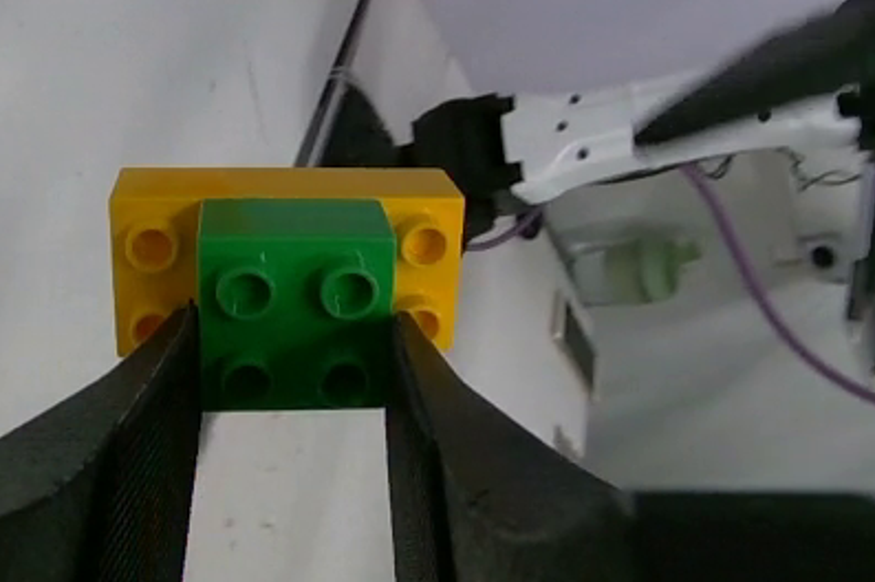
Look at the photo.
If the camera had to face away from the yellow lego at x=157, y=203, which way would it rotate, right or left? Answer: Right.
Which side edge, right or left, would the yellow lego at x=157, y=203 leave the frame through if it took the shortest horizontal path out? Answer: Left.
